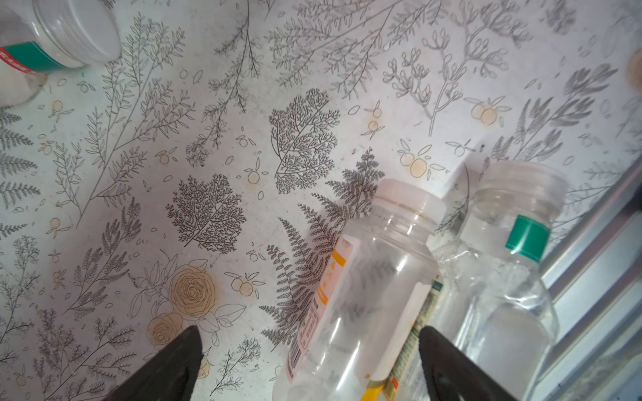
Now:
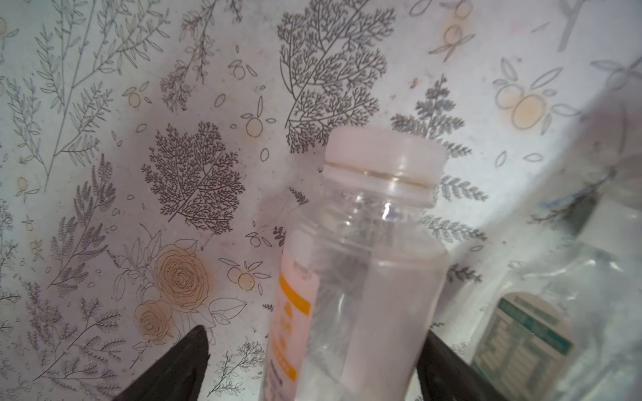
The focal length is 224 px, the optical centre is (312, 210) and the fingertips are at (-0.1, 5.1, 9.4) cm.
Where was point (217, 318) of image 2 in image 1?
[221, 322]
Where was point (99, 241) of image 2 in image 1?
[122, 267]
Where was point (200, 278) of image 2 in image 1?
[208, 290]
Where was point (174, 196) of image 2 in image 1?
[191, 227]
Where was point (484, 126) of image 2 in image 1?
[396, 176]
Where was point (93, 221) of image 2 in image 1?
[118, 250]
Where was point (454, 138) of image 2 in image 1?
[380, 183]
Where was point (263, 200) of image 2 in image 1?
[259, 226]
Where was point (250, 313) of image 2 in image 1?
[249, 314]
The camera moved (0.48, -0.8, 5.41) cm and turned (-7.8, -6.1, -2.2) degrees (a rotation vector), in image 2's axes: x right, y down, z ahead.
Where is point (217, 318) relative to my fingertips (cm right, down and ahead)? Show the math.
In image 1: (221, 322)
Lens distortion: small
Corrected for the turn = (221, 322) rotated by (7.8, 6.1, 2.2) degrees = (249, 280)
Shift in y = 280 - 318 = -38 px
Pixels from centre = 280 - 210 = 70 px
Depth = (focal length · move down - pixels from centre · move ahead) / shift = (224 · (-0.8) - 70 · 5.41) / (-38) = (-179.2 - 378.7) / (-38) = -557.9 / (-38) = 14.7 cm
Right of the camera ≈ -6.2 cm
Down from the camera ≈ 6.6 cm
From the fingertips = (right, down, depth) - fingertips = (-6.2, 6.6, 14.7) - (-0.1, 5.1, 9.4) = (-6.1, 1.5, 5.3) cm
Between the fingers? no
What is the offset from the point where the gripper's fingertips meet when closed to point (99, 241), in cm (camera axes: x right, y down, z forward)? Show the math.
In image 1: (122, 267)
Lens distortion: small
Corrected for the turn = (122, 267) rotated by (7.8, 6.1, 2.2) degrees = (162, 226)
Shift in x = 162 - 99 = 63 px
Pixels from centre = 162 - 312 = -150 px
Depth = (focal length · move right - pixels from centre · move ahead) / shift = (224 · 0.48 - (-150) · 5.41) / 63 = (107.52 - (-811.5)) / 63 = 919.02 / 63 = 14.6 cm
Right of the camera = (x - centre x) · depth / focal length = (99 - 312) · 14.6 / 224 = -13.9 cm
Down from the camera = (y - centre y) · depth / focal length = (241 - 210) · 14.6 / 224 = 2.0 cm
From the fingertips = (right, down, depth) - fingertips = (-13.9, 2.0, 14.6) - (-0.1, 5.1, 9.4) = (-13.8, -3.1, 5.2) cm
Between the fingers? no
